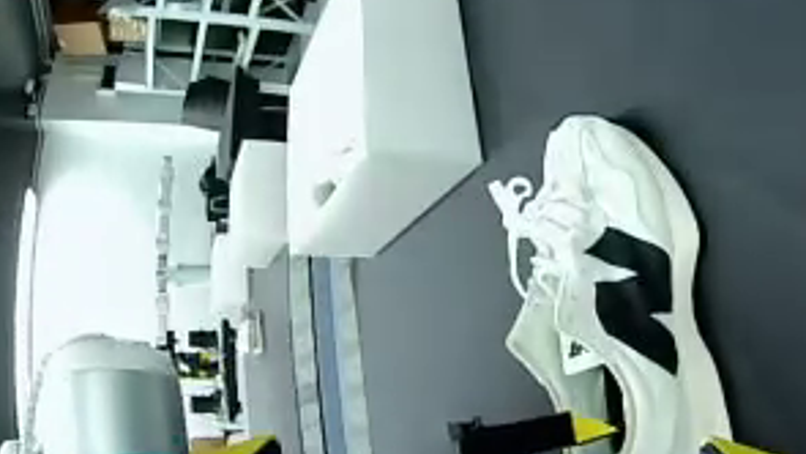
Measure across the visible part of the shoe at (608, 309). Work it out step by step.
Real size ≈ 12.5 cm
Opposite edges: (515, 324), (693, 296)
Size in pixels = sqrt((693 - 515)^2 + (324 - 296)^2) = 180 px
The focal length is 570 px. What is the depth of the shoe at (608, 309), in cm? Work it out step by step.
Depth = focal length * real size / size in pixels = 570 * 12.5 / 180 = 39.6 cm
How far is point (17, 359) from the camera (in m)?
3.37
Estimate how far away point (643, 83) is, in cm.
43.7
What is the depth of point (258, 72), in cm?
457.2
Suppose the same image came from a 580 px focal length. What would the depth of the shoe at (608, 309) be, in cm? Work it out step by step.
Depth = focal length * real size / size in pixels = 580 * 12.5 / 180 = 40.3 cm
